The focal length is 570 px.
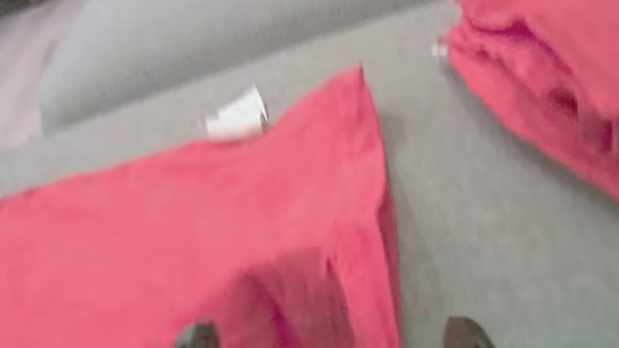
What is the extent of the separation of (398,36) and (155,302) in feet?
0.72

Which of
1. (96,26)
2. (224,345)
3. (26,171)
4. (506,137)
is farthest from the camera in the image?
(96,26)

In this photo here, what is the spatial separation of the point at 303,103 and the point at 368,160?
5.3 cm

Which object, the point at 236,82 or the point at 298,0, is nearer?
the point at 236,82

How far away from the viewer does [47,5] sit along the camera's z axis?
246.8 centimetres

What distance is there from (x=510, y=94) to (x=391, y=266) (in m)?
0.09

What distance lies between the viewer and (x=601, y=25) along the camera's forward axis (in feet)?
0.66

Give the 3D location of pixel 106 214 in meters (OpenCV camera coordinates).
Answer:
(-0.091, 0.018, 0.256)

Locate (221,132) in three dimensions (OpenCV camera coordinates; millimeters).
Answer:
(-40, -18, 270)

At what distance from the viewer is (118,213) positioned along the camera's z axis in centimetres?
25.4

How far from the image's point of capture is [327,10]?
0.55 metres

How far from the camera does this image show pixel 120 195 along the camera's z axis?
26.5cm

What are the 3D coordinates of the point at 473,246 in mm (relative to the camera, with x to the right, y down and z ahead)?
(55, 24, 189)

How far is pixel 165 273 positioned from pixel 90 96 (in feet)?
1.35

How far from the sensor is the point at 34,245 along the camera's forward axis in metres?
0.25

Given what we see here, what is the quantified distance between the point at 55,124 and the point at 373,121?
1.477ft

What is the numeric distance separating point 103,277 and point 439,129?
0.15 meters

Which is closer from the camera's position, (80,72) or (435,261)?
(435,261)

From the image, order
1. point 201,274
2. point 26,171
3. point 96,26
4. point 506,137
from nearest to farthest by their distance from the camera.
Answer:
point 201,274, point 506,137, point 26,171, point 96,26

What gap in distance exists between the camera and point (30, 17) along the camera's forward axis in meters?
2.38

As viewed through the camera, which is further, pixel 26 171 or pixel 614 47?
pixel 26 171

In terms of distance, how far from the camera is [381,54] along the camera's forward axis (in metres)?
0.33

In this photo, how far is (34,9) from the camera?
248.3 centimetres
